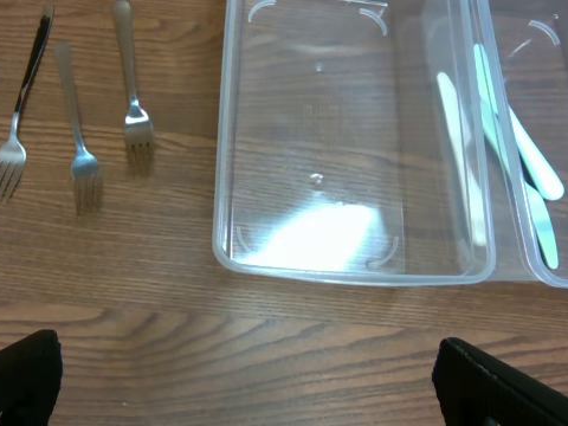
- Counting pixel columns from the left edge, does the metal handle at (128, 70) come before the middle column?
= yes
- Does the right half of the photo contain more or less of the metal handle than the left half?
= less
